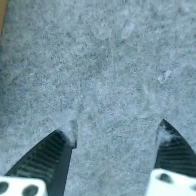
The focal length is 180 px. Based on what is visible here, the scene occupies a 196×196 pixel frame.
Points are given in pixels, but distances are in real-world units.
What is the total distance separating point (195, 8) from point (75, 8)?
0.09m

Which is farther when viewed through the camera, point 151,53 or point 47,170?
point 151,53

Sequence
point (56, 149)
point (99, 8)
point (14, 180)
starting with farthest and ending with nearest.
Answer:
1. point (99, 8)
2. point (56, 149)
3. point (14, 180)

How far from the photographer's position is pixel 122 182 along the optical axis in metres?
0.17

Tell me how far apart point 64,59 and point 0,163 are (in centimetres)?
11.3

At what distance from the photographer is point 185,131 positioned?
15.9 centimetres

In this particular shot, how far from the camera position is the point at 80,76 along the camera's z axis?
0.15m

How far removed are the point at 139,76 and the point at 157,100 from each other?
0.03 m

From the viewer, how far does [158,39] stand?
14.3cm

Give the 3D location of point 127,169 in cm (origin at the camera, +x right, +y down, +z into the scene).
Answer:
(2.6, 6.3, 16.7)

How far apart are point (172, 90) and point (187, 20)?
0.05 metres

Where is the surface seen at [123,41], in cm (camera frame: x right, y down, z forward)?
(1.9, -4.4, 14.3)

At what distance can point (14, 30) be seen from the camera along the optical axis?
0.14m

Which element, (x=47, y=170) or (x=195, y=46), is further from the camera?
(x=195, y=46)

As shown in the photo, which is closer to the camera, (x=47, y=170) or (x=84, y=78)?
(x=47, y=170)

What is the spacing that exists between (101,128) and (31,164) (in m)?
0.08

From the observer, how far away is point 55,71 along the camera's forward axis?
14.8cm

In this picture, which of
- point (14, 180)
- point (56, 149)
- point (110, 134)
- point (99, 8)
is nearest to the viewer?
point (14, 180)

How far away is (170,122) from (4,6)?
0.521 feet

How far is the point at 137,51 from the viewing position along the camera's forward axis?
0.14 m

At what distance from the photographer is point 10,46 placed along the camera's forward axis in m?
0.14

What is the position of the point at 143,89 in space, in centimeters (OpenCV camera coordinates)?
(3.6, -0.6, 15.2)

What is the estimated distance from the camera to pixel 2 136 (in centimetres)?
16.1
